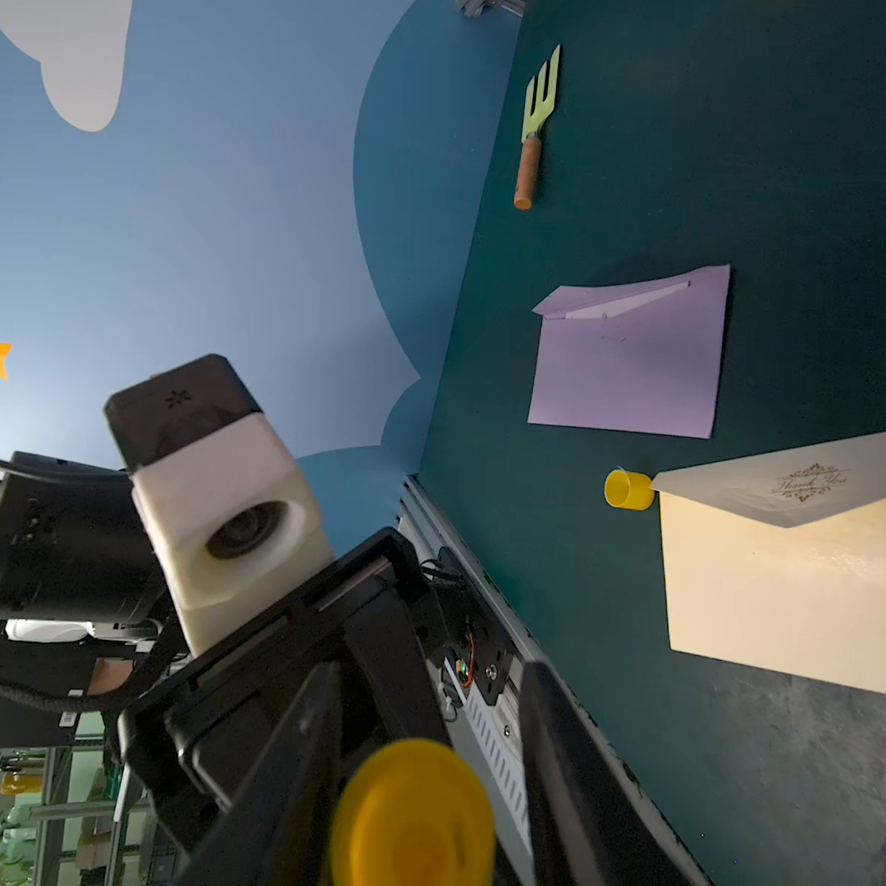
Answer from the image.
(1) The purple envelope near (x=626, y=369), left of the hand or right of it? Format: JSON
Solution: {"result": "right"}
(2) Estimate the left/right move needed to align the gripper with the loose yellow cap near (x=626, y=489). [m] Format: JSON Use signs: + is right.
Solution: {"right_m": 0.149}
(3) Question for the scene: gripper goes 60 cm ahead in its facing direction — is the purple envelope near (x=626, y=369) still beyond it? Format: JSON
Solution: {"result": false}
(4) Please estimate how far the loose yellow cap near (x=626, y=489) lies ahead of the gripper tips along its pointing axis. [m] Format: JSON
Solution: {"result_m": 0.245}
